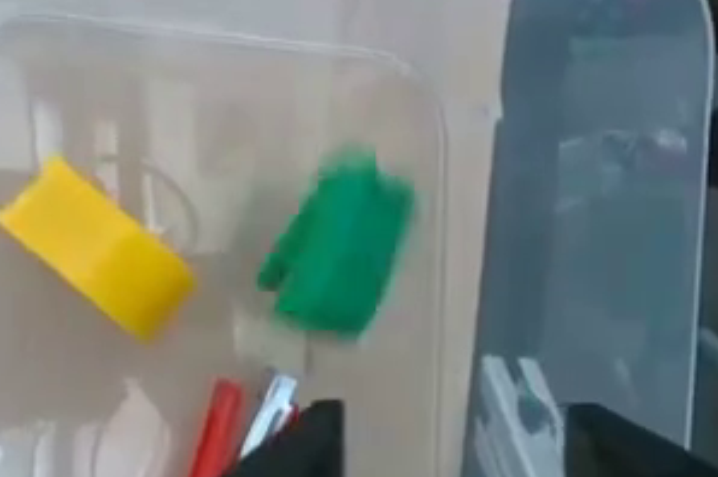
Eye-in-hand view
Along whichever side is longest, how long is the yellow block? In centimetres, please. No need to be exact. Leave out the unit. 4
